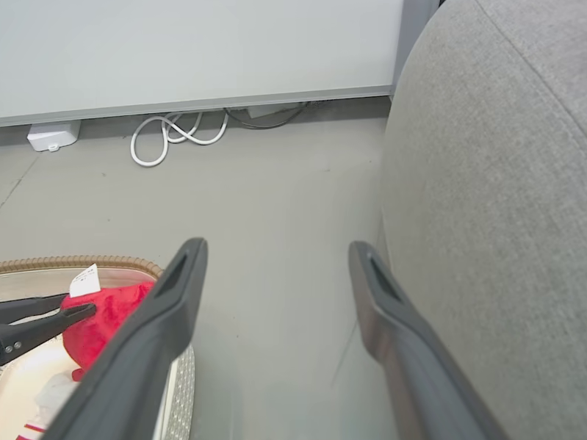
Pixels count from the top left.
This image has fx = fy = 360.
Query: Which is the closer of the two, the spot at pixel (x=150, y=383) or the spot at pixel (x=507, y=70)?
Result: The spot at pixel (x=150, y=383)
Query: Say whether the white panel at (x=145, y=37) sits closer to the lens than the spot at pixel (x=486, y=302) does.
Result: No
Query: Please compute the straight-line distance between the white panel at (x=145, y=37) and the spot at pixel (x=474, y=309). Roughly is fine. Say it as you would aloud.
Result: Sixty-two centimetres
Query: What distance is the spot at pixel (x=564, y=67) from the camera at? Roughly is fine. Say it as you would aloud.
Result: Seventeen centimetres
Query: Tell me how far into the scene the spot at pixel (x=528, y=73) sits, measured from the camera. Roughly is fine. Say it as you would aloud.
Result: Nineteen centimetres
Query: Tell me how far into the scene the spot at pixel (x=297, y=363) sits, measured from the camera. Roughly is fine. Say it as you would aloud.
Result: Forty-two centimetres
Query: i need the depth for the spot at pixel (x=474, y=309)
Roughly is fine. Say it as you would aloud.
Result: Eighteen centimetres
Query: Not the pixel distance, the real one: how far is the spot at pixel (x=486, y=302) from the spot at pixel (x=150, y=383)? Roughly is fine. Say it as you would aloud.
Result: Fifteen centimetres
